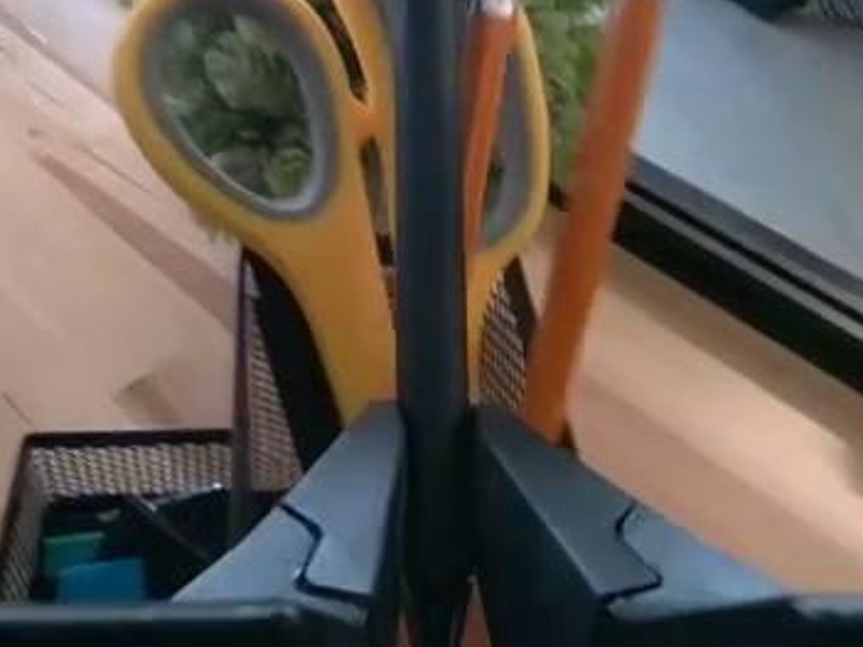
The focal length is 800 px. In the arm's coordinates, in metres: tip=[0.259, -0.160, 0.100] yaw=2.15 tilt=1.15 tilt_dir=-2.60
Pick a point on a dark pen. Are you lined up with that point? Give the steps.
Dark pen: at (424, 153)
Where the gripper would land if it went straight down: (442, 438)
Offset right in the image: about -0.006 m
Offset up in the image: about 0.025 m
Image right, in the arm's axes = (cos(yaw), sin(yaw)) = (cos(2.15), sin(2.15)) = (-0.547, 0.837)
Image up, in the arm's axes = (-sin(yaw), cos(yaw)) = (-0.837, -0.547)
Move = offset right * image right + offset up * image up = -0.006 * (-0.547, 0.837) + 0.025 * (-0.837, -0.547) = (-0.018, -0.019) m
New position = tip + move = (0.259, -0.160) + (-0.018, -0.019) = (0.241, -0.179) m
Distance to move = sqrt((-0.018)^2 + (-0.019)^2) = 0.026 m
Lined up (within 0.02 m)? 0.026 >= 0.02, so no
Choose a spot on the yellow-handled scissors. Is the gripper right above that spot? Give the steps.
Yellow-handled scissors: at (279, 131)
Where the gripper would land if it went straight down: (442, 438)
Offset right in the image: about -0.032 m
Offset up in the image: about 0.114 m
Image right, in the arm's axes = (cos(yaw), sin(yaw)) = (cos(2.15), sin(2.15)) = (-0.547, 0.837)
Image up, in the arm's axes = (-sin(yaw), cos(yaw)) = (-0.837, -0.547)
Move = offset right * image right + offset up * image up = -0.032 * (-0.547, 0.837) + 0.114 * (-0.837, -0.547) = (-0.078, -0.089) m
New position = tip + move = (0.259, -0.160) + (-0.078, -0.089) = (0.181, -0.249) m
Distance to move = sqrt((-0.078)^2 + (-0.089)^2) = 0.118 m
Lined up (within 0.02 m)? 0.118 >= 0.02, so no
